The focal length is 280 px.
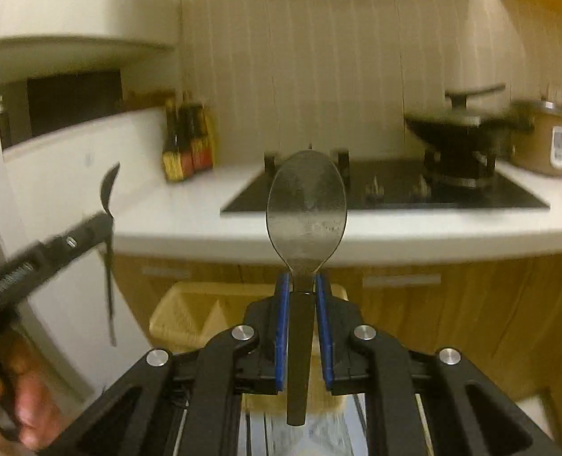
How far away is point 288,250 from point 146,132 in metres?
0.865

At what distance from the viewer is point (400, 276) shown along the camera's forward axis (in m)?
0.441

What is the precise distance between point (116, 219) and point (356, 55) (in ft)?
2.916

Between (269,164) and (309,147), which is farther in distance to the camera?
(309,147)

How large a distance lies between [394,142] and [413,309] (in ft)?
2.046

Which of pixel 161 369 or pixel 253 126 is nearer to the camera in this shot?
pixel 161 369

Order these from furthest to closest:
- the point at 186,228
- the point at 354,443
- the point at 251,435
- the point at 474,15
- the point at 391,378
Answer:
the point at 474,15
the point at 186,228
the point at 251,435
the point at 354,443
the point at 391,378

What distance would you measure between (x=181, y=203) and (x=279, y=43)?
0.642 meters

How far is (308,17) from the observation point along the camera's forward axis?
738mm

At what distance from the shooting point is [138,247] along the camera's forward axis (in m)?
0.546

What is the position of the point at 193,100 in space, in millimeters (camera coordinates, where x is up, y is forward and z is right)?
(442, 866, -316)

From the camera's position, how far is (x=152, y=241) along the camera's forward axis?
0.525 meters

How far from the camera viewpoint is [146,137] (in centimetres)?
78.2

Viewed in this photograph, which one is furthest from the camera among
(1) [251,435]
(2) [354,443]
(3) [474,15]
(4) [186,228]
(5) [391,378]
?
(3) [474,15]

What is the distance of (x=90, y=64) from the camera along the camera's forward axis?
71.4 cm

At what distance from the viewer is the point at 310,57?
80.8 centimetres

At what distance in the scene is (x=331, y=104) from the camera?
86.7 cm

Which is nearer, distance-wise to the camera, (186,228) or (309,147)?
(186,228)

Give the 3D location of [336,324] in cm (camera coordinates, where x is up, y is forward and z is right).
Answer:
(-3.3, 8.7, 1.8)

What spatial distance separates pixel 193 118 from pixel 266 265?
649 mm

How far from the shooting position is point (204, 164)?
36.61 inches

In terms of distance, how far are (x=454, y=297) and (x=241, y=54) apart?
0.990 m

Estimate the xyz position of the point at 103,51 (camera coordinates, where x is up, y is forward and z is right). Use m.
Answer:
(0.568, 0.632, -0.610)
